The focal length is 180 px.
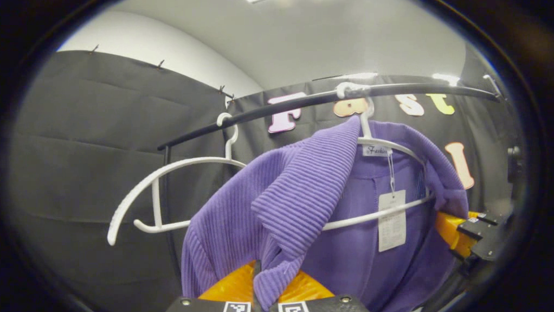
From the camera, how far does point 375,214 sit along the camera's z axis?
0.606 feet

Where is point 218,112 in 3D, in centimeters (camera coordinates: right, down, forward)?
(-44.5, -39.2, 125.8)

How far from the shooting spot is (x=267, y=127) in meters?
1.116

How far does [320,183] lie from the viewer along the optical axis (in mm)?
118

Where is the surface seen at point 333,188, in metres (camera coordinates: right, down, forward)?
(0.040, 0.025, 0.116)

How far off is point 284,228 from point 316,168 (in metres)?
0.055

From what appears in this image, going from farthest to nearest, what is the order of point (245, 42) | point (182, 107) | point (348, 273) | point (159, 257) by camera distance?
point (245, 42), point (182, 107), point (159, 257), point (348, 273)

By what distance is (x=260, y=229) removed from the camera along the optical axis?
0.442 ft

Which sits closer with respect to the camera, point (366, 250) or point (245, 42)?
point (366, 250)

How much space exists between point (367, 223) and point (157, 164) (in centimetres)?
93.9

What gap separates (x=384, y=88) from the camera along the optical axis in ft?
0.653

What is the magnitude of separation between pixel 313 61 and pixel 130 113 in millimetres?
2407

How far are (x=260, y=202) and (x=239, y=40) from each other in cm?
245.8

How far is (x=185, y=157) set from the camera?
0.915 metres

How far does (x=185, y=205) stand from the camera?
2.725 ft

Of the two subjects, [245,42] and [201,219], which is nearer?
[201,219]

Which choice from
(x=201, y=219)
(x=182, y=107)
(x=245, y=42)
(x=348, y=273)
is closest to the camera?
(x=201, y=219)

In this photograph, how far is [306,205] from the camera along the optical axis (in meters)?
0.107

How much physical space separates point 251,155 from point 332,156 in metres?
0.974

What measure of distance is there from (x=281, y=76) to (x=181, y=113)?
205.6 cm

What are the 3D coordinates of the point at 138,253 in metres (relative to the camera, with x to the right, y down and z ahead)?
(-0.675, 0.529, 0.509)

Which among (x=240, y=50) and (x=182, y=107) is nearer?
(x=182, y=107)

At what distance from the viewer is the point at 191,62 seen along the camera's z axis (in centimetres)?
139.7
